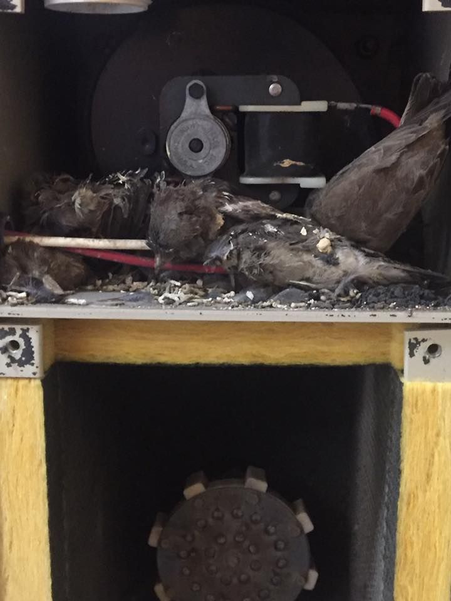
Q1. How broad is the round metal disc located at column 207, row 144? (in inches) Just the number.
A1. 1.7

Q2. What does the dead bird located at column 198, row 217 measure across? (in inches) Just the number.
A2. 2.0

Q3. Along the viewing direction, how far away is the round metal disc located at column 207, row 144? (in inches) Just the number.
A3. 29.5

